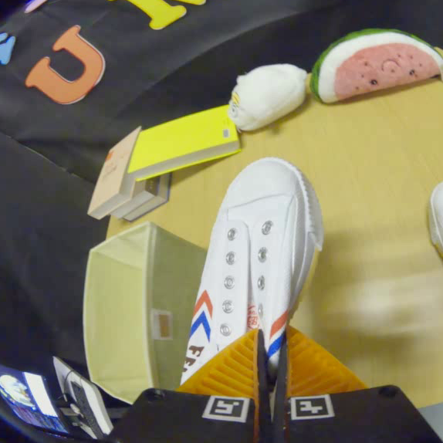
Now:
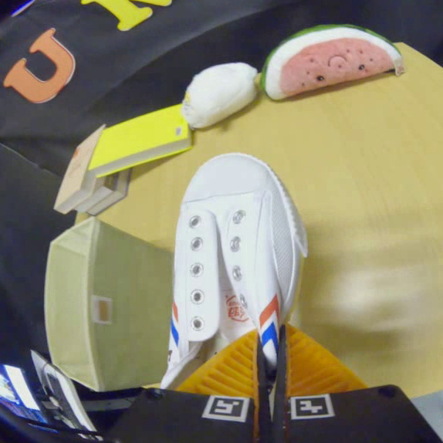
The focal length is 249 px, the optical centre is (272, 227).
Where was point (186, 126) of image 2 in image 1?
[234, 128]
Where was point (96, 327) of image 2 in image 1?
[156, 344]
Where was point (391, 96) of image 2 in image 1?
[438, 101]
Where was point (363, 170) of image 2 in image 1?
[428, 174]
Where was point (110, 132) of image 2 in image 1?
[148, 134]
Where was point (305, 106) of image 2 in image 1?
[356, 110]
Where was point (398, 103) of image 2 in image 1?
out of view
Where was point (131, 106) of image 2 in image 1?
[166, 109]
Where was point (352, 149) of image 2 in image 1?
[414, 153]
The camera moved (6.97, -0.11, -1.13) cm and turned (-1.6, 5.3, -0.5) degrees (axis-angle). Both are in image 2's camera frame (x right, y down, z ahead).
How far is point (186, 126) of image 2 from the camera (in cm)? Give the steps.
Same point in image 1: (234, 128)
Lens distortion: too large to triangulate
Depth ≈ 51.0 cm
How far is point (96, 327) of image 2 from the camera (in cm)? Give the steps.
Same point in image 1: (156, 344)
Lens distortion: too large to triangulate
Depth ≈ 22.6 cm
